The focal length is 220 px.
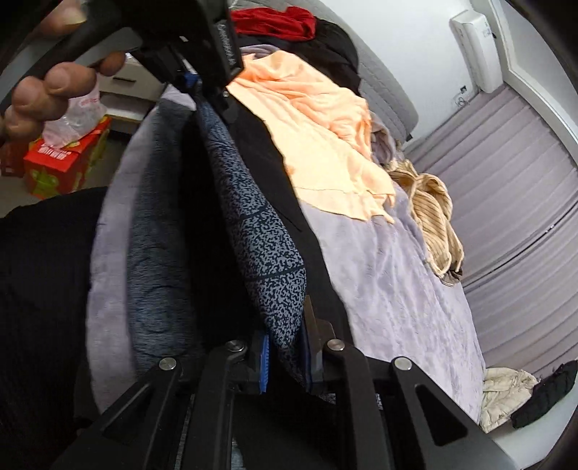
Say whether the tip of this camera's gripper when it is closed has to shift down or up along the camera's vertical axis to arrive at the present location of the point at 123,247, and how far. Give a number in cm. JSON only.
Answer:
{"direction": "up", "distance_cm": 3.5}

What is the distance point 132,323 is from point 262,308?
11.0cm

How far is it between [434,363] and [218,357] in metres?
0.520

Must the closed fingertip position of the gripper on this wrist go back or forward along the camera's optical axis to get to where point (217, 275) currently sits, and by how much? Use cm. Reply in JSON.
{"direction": "forward", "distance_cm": 3.8}

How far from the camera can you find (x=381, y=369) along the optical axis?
64mm

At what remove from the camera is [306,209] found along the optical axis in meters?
0.347

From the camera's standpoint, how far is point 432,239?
0.761 m

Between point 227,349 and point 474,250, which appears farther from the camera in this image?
point 474,250

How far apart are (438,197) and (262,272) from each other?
1.020 meters

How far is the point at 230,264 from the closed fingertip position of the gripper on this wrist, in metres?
0.063

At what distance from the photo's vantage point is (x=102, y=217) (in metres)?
0.149

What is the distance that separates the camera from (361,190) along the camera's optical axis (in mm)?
566

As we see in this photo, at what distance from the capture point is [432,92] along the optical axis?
51.45 inches

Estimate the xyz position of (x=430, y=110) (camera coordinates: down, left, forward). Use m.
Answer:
(-1.309, -1.420, 1.490)

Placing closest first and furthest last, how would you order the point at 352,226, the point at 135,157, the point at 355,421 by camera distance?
1. the point at 355,421
2. the point at 135,157
3. the point at 352,226

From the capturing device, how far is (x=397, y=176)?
73.8 centimetres

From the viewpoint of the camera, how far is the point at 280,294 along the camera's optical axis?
0.294 ft

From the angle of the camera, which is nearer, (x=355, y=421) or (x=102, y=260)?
(x=355, y=421)

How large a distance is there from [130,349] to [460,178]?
2.257 metres

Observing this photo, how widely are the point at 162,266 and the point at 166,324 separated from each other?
4.6 cm

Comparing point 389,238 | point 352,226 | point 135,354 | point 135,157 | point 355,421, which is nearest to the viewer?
point 355,421

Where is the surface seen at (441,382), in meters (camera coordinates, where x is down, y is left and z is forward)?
(0.320, -0.373, 0.348)

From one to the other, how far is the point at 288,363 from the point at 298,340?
11mm

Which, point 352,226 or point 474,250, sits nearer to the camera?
point 352,226

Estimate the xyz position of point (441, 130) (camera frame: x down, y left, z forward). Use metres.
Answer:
(-1.200, -1.644, 1.621)

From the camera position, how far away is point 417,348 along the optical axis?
0.350m

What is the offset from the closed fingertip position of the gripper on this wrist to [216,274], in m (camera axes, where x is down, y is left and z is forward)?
(-0.015, 0.053, 0.038)
